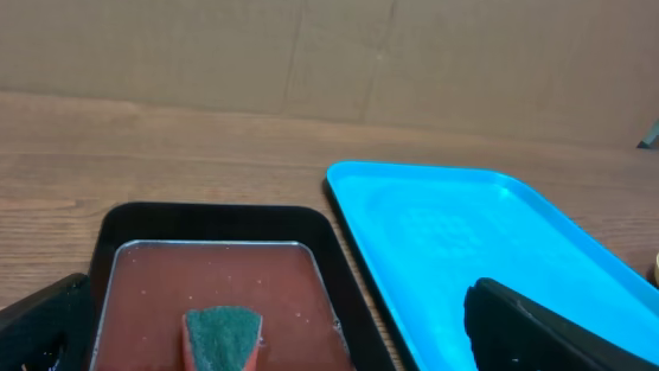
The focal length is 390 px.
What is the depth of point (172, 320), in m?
0.273
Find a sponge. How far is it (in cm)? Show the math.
Pixel: (221, 328)
Endpoints: (183, 338), (258, 338)
Apparent size = 258 - 183 = 75 px
Actual size ≈ 4.8 cm
Depth = focal length * actual size / apparent size = 390 * 4.8 / 75 = 25.0 cm
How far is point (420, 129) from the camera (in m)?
0.690
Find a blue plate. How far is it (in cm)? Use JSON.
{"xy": [452, 225], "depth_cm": 44.3}
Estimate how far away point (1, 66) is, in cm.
51.9
